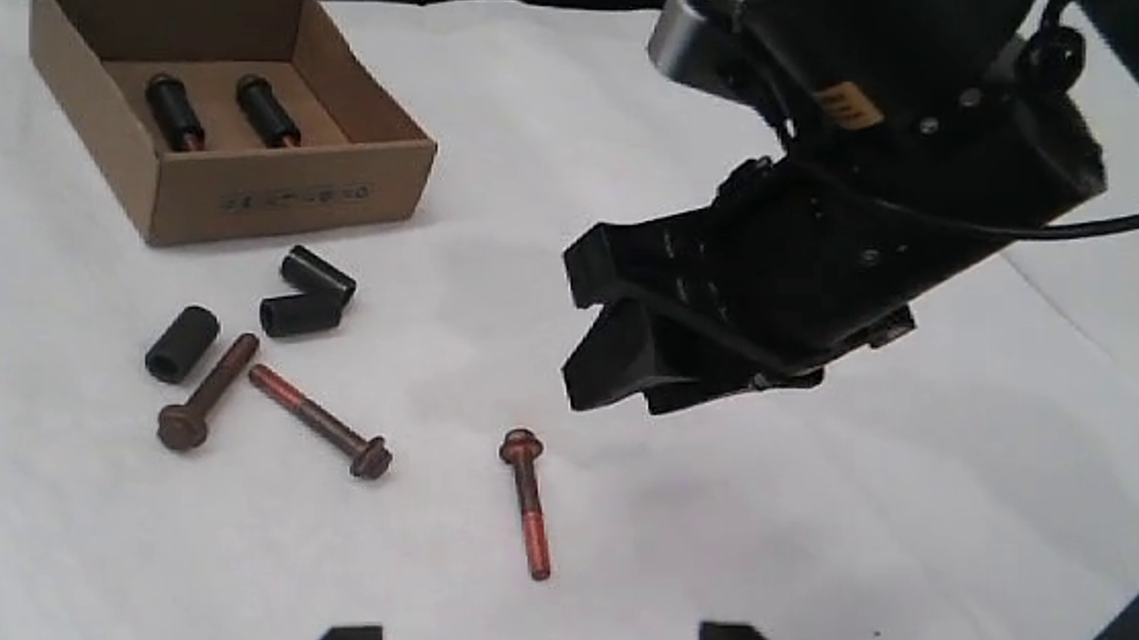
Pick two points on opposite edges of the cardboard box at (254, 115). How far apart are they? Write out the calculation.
Actual span ≈ 16.4 cm
Endpoints: (66, 115), (409, 115)
Span in the image = 409 − 66 = 343 px
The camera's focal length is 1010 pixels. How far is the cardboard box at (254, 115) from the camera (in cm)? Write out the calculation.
Distance from the camera = focal length × actual span / span in the image = 1010 × 16.4 / 343 = 48.3 cm
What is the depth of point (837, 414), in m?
0.607
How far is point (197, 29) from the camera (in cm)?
53.7
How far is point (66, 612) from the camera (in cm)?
34.5
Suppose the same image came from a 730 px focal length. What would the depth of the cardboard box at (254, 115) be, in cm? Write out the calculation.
Distance from the camera = focal length × actual span / span in the image = 730 × 16.4 / 343 = 34.9 cm
